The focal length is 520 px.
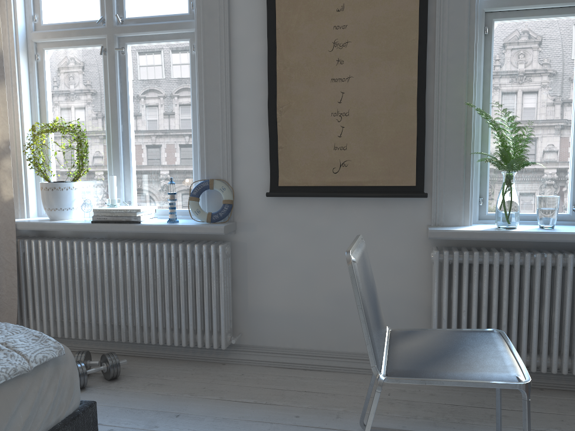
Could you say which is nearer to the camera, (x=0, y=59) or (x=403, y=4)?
(x=403, y=4)

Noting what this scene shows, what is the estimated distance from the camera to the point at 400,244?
2552mm

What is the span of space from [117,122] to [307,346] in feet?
5.26

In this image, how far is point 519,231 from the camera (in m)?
2.26

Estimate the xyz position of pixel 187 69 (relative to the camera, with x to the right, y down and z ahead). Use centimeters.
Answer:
(-54, -79, 284)

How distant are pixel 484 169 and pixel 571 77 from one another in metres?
0.56

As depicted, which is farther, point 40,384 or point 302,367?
point 302,367

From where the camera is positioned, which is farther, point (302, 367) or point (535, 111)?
point (302, 367)

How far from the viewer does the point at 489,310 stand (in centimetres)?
245

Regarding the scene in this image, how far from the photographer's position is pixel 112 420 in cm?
215

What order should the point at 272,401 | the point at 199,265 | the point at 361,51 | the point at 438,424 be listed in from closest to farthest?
the point at 438,424
the point at 272,401
the point at 361,51
the point at 199,265

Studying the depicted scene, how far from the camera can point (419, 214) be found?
2.52m

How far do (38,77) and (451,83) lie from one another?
228 centimetres

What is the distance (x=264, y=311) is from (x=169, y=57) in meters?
1.47

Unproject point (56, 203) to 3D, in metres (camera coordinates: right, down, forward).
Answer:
(-1.26, -0.06, 2.84)

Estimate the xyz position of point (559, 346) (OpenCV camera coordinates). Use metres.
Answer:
(1.24, 0.60, 2.37)

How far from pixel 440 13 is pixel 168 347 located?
7.17ft

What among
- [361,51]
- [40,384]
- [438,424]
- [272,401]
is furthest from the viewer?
[361,51]

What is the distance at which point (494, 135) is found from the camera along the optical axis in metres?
2.52

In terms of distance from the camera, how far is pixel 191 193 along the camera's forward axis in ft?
8.78

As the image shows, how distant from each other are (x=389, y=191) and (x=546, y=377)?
3.73 feet

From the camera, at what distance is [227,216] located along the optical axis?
2714 millimetres

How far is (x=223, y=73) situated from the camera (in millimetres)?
2646
